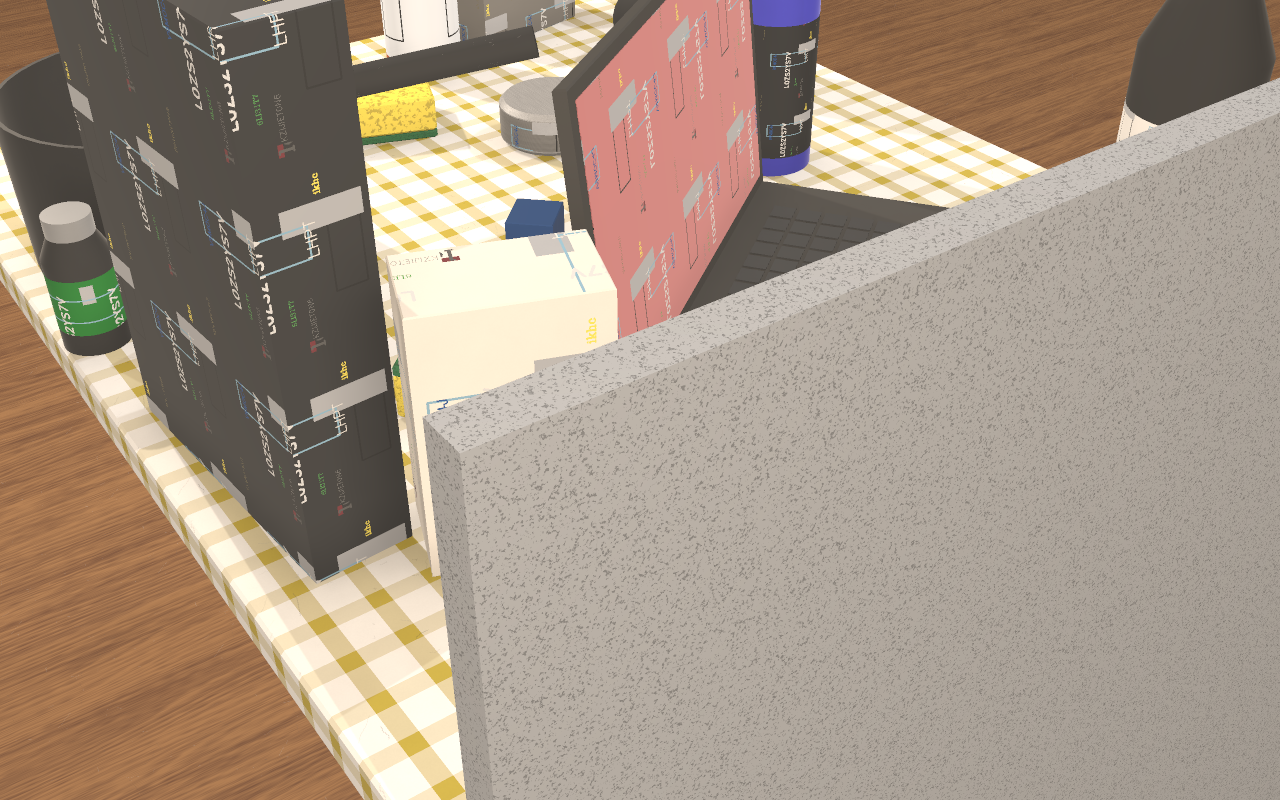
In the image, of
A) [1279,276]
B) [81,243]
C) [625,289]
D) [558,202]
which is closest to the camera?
[1279,276]

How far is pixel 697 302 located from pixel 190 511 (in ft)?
1.130

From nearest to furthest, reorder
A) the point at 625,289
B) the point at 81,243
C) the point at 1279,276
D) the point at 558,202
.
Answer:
1. the point at 1279,276
2. the point at 625,289
3. the point at 81,243
4. the point at 558,202

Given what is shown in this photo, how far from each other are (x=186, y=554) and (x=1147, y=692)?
1.366 meters

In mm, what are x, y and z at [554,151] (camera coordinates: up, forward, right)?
(198, 1115, -68)

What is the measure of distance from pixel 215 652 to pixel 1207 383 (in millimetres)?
1334

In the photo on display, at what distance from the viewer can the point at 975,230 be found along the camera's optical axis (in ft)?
1.512

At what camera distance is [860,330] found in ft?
1.451

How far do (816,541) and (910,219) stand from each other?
1.865ft

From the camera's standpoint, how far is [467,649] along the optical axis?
0.414m

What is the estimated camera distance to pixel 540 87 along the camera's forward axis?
1.146 m

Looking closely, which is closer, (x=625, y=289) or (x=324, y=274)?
(x=324, y=274)

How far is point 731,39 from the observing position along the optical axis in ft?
3.093

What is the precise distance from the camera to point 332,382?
0.663m

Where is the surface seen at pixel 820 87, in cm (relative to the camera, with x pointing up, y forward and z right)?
(27.5, 123.2, 15.9)

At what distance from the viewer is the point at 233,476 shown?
0.757m

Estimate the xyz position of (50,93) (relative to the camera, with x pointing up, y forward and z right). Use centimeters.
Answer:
(21.9, 100.0, -42.1)

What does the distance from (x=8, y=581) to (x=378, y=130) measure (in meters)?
0.974

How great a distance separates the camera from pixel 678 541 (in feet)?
1.437

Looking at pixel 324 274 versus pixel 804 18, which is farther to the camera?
pixel 804 18

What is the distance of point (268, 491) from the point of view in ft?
2.356

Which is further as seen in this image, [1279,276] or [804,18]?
[804,18]

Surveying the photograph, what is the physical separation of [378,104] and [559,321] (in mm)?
540
